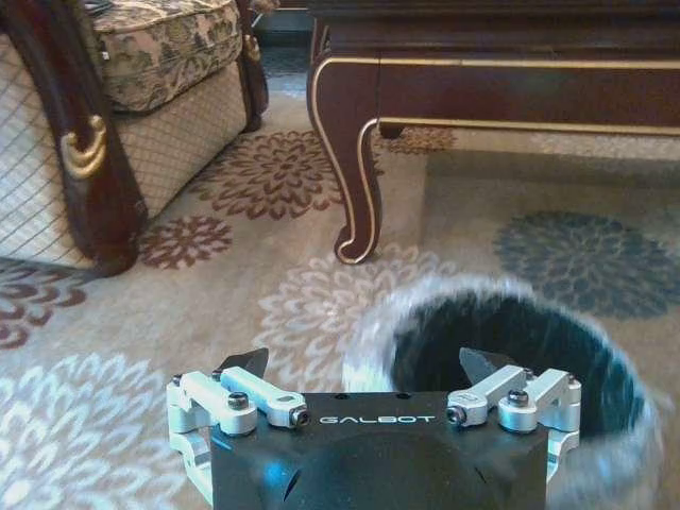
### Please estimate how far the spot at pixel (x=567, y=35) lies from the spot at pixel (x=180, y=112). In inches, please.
Around 33.8 in.

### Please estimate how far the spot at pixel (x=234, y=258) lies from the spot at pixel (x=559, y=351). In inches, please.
Around 27.2 in.

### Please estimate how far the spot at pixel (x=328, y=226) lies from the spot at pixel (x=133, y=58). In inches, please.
Around 20.9 in.

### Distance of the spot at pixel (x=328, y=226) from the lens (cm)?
Around 102.1 cm.

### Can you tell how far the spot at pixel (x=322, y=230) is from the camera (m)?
Around 1.013 m.

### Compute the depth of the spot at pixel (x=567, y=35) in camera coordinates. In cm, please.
Around 56.9 cm.

